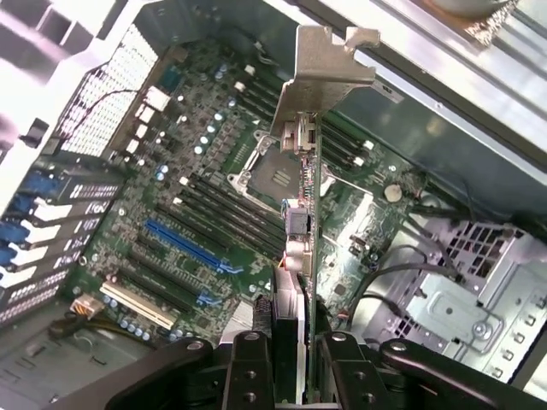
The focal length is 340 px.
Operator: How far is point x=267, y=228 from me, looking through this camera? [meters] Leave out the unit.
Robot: 0.370
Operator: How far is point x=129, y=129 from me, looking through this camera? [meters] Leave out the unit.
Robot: 0.343
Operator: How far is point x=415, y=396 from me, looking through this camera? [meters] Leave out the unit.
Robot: 0.094
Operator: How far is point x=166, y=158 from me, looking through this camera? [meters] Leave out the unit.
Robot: 0.363
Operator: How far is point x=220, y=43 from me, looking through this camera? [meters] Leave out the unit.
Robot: 0.356
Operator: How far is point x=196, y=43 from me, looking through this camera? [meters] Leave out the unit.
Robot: 0.357
